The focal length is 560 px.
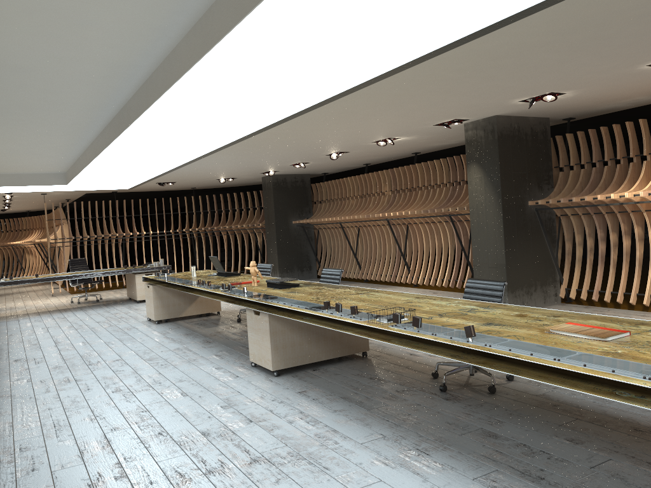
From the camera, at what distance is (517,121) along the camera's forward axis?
804 centimetres

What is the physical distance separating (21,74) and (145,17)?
1.60m

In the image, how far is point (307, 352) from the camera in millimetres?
5603

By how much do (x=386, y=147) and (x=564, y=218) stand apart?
3.51 meters

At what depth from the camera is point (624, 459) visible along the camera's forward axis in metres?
3.17

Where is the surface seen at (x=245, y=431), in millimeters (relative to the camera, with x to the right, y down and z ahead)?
(-573, 1408, 4019)

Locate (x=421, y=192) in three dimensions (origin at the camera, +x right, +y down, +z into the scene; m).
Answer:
(1.94, -0.85, 11.34)

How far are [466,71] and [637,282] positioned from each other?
420 centimetres

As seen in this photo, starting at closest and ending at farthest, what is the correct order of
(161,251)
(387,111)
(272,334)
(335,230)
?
(272,334) → (387,111) → (335,230) → (161,251)

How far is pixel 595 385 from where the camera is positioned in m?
2.42

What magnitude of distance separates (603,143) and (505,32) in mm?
10878

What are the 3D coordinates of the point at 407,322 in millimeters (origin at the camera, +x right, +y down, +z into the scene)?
(539, 582, 3719)

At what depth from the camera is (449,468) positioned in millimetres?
3215

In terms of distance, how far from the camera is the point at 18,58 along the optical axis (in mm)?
4021

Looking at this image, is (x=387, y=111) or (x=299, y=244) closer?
(x=387, y=111)

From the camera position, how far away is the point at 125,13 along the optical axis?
334 cm

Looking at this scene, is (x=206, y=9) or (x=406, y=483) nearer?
(x=406, y=483)

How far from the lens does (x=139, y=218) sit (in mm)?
30557

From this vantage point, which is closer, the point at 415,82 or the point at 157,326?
the point at 415,82

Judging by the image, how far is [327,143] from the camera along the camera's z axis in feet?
31.2

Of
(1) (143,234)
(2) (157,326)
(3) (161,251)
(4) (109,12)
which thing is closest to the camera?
(4) (109,12)

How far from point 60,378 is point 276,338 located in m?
2.46

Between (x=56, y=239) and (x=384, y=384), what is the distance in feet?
41.3
